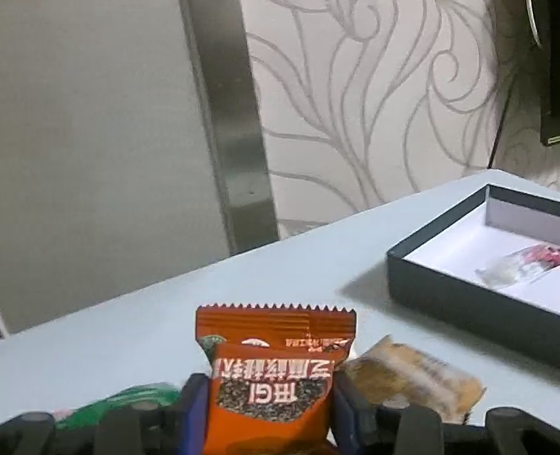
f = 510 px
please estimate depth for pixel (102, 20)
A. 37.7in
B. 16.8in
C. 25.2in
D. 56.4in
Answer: B
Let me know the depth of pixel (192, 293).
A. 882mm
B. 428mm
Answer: B
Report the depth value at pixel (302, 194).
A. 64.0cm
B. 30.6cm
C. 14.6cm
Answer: A
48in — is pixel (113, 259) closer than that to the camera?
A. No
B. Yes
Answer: B
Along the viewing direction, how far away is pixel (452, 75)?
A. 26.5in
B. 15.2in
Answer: A
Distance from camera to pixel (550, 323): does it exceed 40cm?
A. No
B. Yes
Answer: A
